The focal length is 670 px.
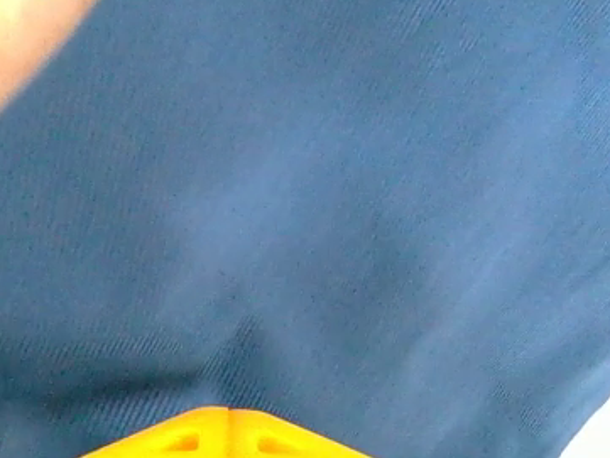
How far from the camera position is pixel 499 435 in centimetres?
25.7

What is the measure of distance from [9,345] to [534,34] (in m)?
0.156

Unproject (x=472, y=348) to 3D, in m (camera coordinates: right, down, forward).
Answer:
(0.055, 0.040, 0.230)

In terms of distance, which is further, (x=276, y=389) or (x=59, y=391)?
(x=276, y=389)

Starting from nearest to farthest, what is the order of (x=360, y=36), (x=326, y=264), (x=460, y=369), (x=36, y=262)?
(x=36, y=262) → (x=360, y=36) → (x=326, y=264) → (x=460, y=369)

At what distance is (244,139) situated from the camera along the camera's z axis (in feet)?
0.498

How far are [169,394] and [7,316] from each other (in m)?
0.045

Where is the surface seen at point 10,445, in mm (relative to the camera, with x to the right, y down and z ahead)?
(-64, 48, 141)

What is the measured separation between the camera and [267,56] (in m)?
0.148

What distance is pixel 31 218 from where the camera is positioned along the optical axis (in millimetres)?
131

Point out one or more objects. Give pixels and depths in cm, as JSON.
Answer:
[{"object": "cloth", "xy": [372, 127], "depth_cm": 17.1}]

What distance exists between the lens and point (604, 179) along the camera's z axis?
0.761ft

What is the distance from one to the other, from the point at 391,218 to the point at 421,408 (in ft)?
0.238

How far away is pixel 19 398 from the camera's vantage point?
5.62 inches

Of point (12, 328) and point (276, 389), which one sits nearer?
point (12, 328)

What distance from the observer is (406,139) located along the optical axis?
0.585 ft

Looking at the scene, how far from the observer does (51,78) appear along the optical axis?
124 millimetres

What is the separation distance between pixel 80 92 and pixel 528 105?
0.421 feet
